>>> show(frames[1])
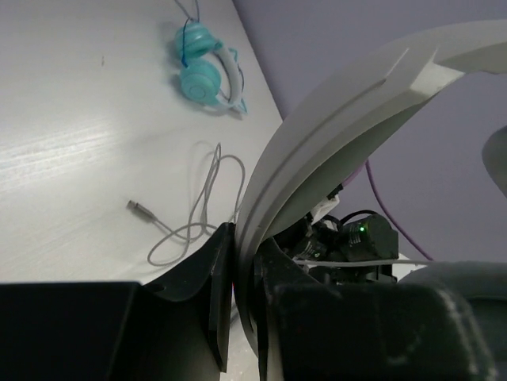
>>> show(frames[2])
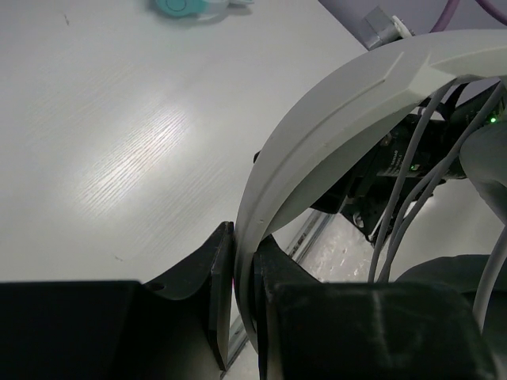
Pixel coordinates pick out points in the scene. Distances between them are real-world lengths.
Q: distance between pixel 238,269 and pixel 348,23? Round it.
0.75 metres

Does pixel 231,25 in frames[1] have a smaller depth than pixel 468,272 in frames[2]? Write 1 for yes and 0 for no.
0

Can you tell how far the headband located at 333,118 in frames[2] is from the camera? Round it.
0.09 metres

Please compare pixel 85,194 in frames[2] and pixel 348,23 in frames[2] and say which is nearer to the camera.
pixel 85,194 in frames[2]

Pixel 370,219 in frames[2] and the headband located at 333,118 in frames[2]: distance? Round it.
0.53 metres

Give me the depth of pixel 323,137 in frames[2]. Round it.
0.09 metres

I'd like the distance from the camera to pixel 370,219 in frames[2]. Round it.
0.58 metres

